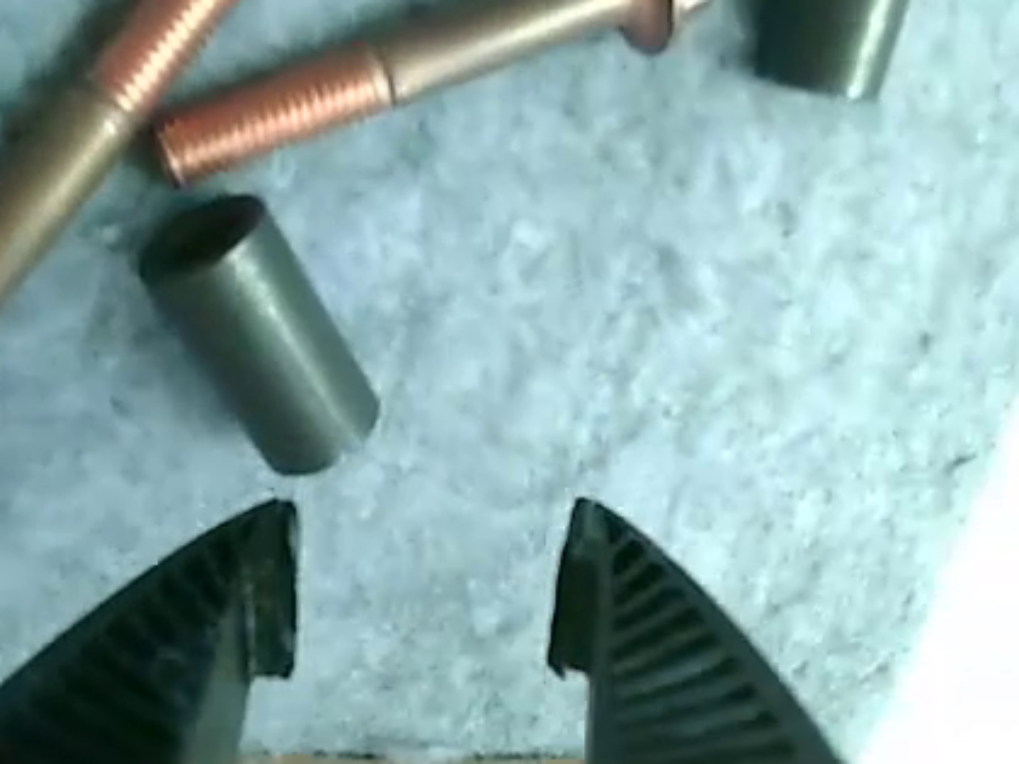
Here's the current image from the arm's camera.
Q1. Next: overall length of the black sleeve. In cm, please.
A1. 3.9 cm

Q2. Would a ruler show the black sleeve as wider than 3 cm? True or false?
A2. false

Q3. How far from the camera would you say the black sleeve is? In cm, please.
A3. 13.3 cm

